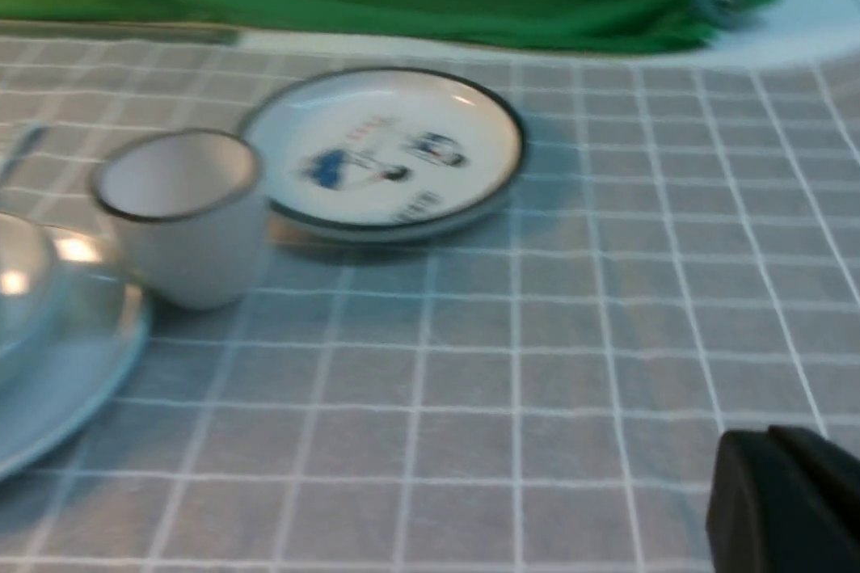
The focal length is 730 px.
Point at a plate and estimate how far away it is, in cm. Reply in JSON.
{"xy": [33, 414], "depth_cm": 32.1}
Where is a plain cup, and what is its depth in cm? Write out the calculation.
Position in the image: (173, 187)
Endpoints: (169, 133), (195, 309)
Size in the image = sqrt((195 - 169)**2 + (309 - 133)**2) = 178 px
Physical size ~ 9.0 cm
Depth = focal length * physical size / size in the image = 730 * 9.0 / 178 = 36.9 cm
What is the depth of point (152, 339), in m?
0.368
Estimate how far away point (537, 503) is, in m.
0.311
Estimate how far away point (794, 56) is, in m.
0.611
